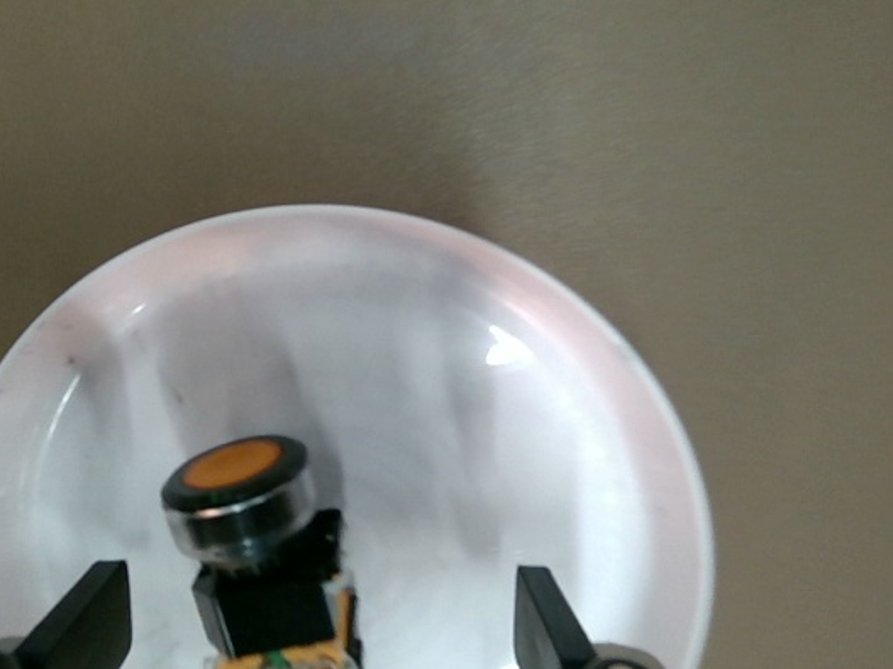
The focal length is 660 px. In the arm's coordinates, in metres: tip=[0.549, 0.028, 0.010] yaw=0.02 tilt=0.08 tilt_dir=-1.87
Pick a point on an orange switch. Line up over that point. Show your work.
Orange switch: pixel (256, 586)
Where the gripper would land: (328, 581)
Gap right in the picture: about -0.015 m
Gap up in the picture: about 0.008 m
Picture right, in the arm's axes = (cos(yaw), sin(yaw)) = (cos(0.02), sin(0.02)) = (1.000, 0.020)
Picture up, in the arm's axes = (-sin(yaw), cos(yaw)) = (-0.020, 1.000)
Move = gap right * picture right + gap up * picture up = -0.015 * (1.000, 0.020) + 0.008 * (-0.020, 1.000) = (-0.015, 0.008) m
Target = tip + move = (0.549, 0.028) + (-0.015, 0.008) = (0.534, 0.036) m
Length of the move = sqrt((-0.015)^2 + 0.008^2) = 0.017 m
Lined up already (within 0.02 m)? 0.017 < 0.02, so yes
